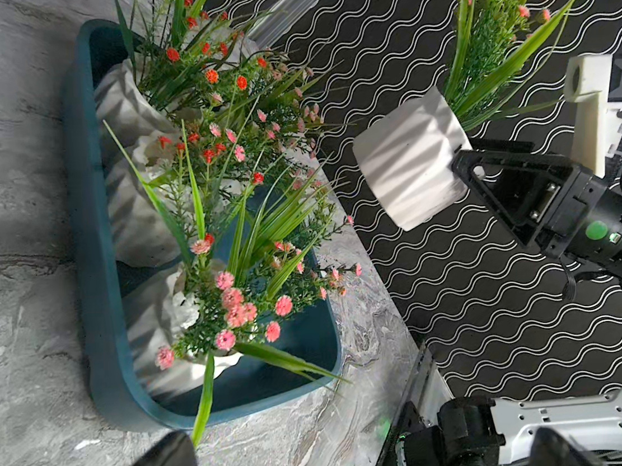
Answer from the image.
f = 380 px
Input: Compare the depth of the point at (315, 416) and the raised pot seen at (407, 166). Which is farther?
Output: the point at (315, 416)
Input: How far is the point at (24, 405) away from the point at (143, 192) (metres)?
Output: about 0.150 metres
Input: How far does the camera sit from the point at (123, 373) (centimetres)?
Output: about 24.2 centimetres
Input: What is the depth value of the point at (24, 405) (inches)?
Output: about 10.4 inches
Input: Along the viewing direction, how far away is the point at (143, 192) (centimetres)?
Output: about 31.2 centimetres
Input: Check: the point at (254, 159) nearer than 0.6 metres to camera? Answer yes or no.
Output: yes
